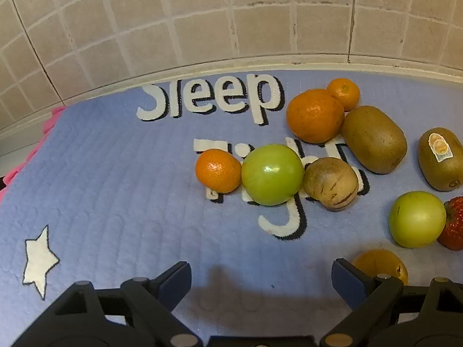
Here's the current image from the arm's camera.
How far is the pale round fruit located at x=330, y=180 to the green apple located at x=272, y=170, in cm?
Roughly 4.4 centimeters.

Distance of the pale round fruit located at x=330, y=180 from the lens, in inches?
It's 7.8 inches away.

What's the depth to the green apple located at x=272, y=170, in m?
Approximately 0.201 meters.

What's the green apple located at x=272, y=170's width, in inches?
1.9 inches, roughly.

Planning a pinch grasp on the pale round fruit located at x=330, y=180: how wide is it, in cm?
It's about 4.6 centimeters across.

